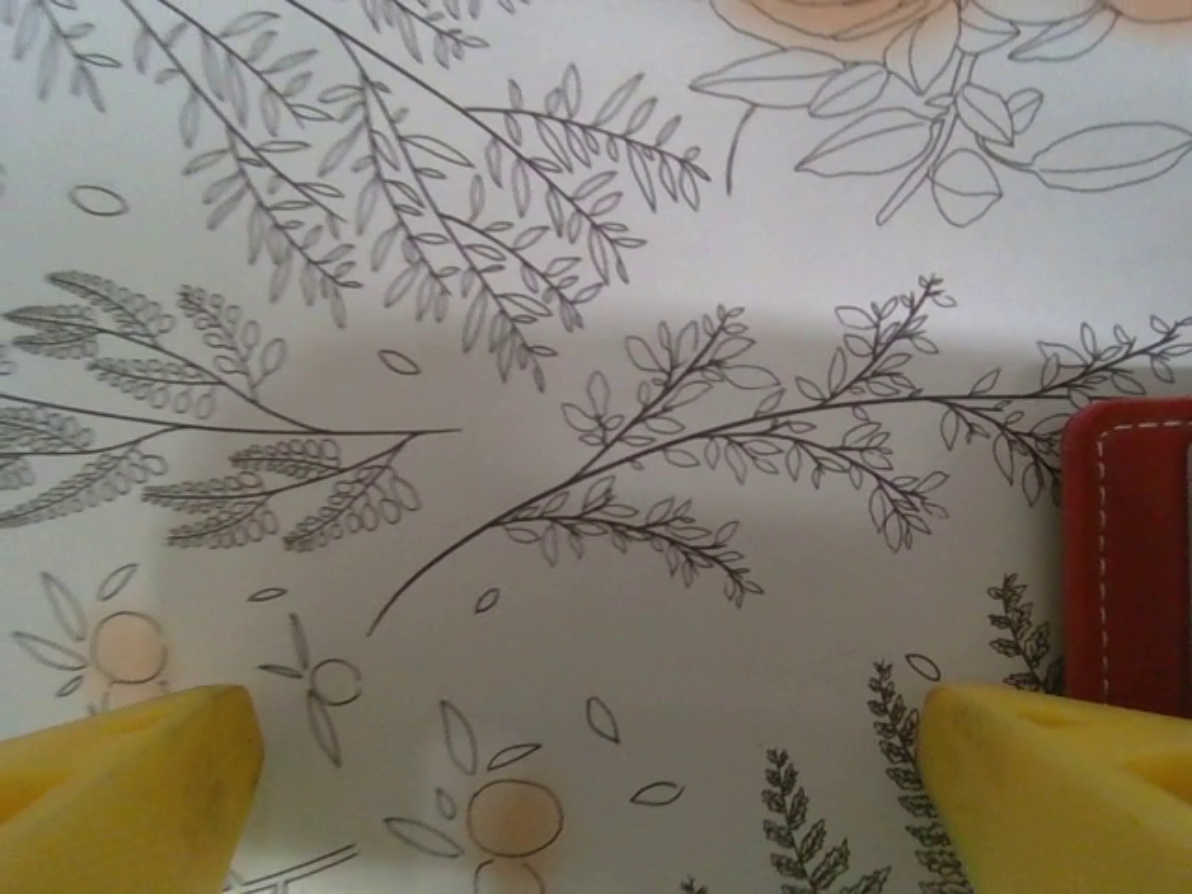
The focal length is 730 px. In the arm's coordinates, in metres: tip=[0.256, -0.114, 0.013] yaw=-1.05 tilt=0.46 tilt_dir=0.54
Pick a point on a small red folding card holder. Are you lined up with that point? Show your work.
Small red folding card holder: pixel (1127, 557)
Going straight down, the gripper lands at: (616, 706)
Error right in the picture ≈ 0.062 m
Error up in the picture ≈ 0.020 m
Picture right, in the arm's axes = (cos(yaw), sin(yaw)) = (cos(-1.05), sin(-1.05)) = (0.498, -0.867)
Picture up, in the arm's axes = (-sin(yaw), cos(yaw)) = (0.867, 0.498)
Move = error right * picture right + error up * picture up = 0.062 * (0.498, -0.867) + 0.020 * (0.867, 0.498) = (0.048, -0.044) m
Target = tip + move = (0.256, -0.114) + (0.048, -0.044) = (0.304, -0.158) m
Distance to move = sqrt(0.048^2 + (-0.044)^2) = 0.065 m
Lined up (within 0.02 m)? 0.065 >= 0.02, so no
